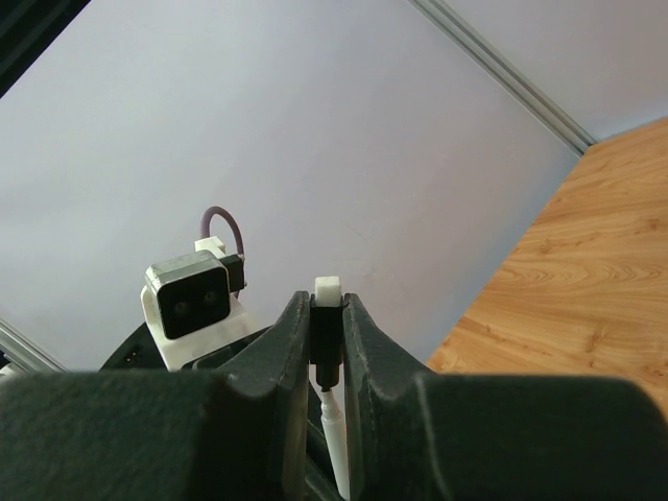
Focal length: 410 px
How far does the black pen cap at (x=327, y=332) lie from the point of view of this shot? That's 136 millimeters.
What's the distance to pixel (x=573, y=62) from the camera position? Looks like 726 millimeters.
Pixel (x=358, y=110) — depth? Pixel (x=358, y=110) sits about 818 millimeters away.
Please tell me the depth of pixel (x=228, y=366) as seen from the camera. About 83 millimeters.
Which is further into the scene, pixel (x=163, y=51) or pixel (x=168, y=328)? That's pixel (x=163, y=51).
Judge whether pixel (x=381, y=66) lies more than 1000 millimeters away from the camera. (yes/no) no
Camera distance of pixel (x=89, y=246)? That's 752 millimeters.
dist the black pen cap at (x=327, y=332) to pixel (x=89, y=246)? Roughly 764 millimeters.
